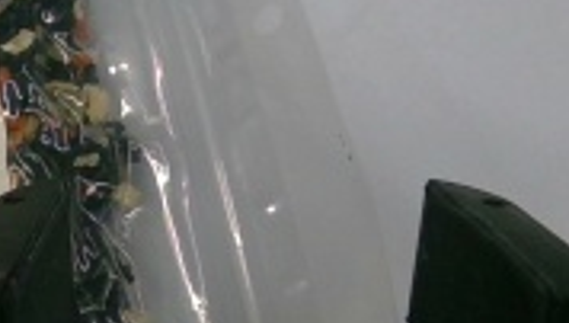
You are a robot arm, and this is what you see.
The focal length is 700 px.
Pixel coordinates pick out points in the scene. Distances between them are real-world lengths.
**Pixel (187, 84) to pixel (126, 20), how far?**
1.1 inches

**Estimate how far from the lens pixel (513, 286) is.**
3.1 inches

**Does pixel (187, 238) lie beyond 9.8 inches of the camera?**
no

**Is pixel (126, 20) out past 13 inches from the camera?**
no

